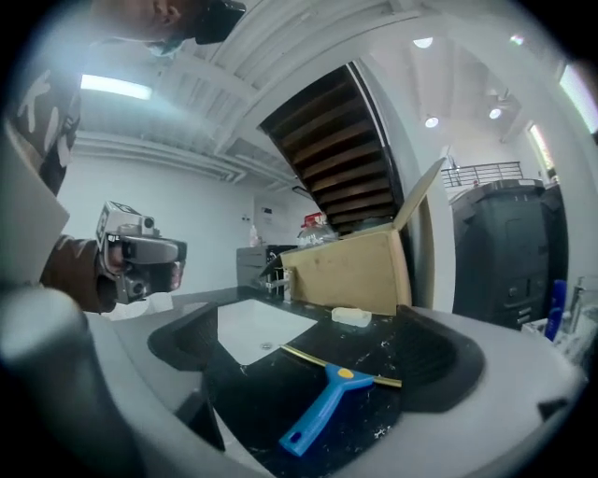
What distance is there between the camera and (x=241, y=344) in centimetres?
32.3

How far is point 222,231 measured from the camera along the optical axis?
2.585 m

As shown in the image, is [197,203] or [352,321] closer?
[352,321]

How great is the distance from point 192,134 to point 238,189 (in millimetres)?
1416

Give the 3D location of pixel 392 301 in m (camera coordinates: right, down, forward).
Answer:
(0.309, 0.203, 0.396)

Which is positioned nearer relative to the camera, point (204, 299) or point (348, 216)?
point (204, 299)

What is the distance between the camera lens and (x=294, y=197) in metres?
4.364

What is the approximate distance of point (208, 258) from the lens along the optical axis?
232.8cm

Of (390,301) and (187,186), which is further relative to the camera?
(187,186)

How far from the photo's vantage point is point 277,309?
57.4cm

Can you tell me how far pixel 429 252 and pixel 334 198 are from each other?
6.480 ft

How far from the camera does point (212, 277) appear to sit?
7.694ft

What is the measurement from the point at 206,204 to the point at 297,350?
9.289 feet

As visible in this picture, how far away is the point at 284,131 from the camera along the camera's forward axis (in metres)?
1.667

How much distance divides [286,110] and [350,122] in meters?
0.825

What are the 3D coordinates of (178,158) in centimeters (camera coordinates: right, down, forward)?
(-188.9, -128.4, 164.6)

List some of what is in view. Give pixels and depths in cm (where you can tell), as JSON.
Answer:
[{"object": "sink", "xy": [253, 331], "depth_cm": 39.4}, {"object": "tap", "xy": [287, 284], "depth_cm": 63.2}, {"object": "cardboard box", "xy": [356, 271], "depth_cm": 46.7}, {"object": "white soap bar", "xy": [350, 316], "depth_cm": 39.9}, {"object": "counter", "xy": [243, 401]}, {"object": "squeegee", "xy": [326, 401]}]

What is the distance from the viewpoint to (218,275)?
2432mm
